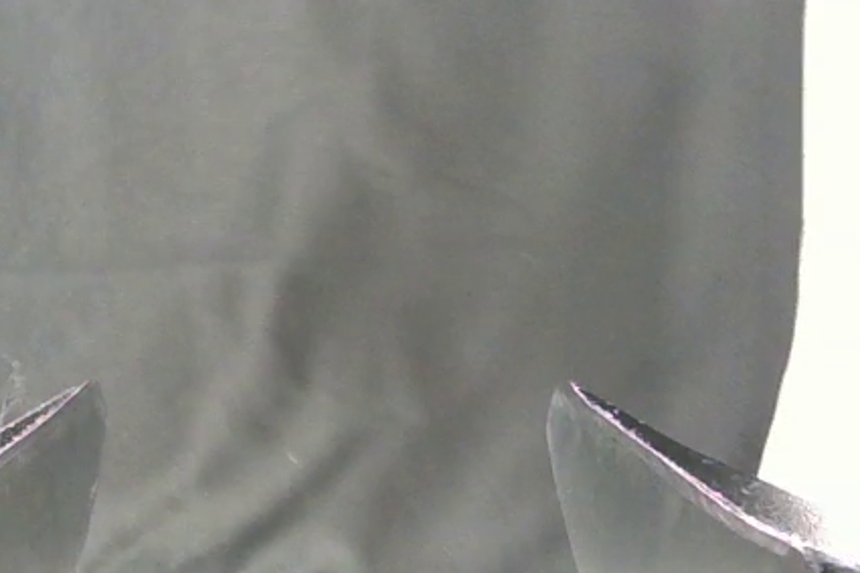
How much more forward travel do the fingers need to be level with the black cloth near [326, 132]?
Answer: 3.4 in
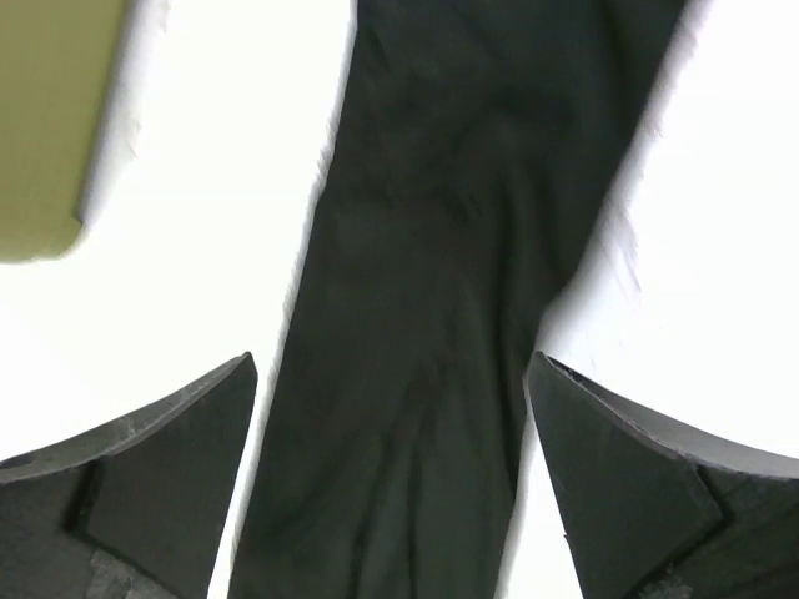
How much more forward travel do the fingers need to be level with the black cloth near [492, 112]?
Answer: 8.0 in
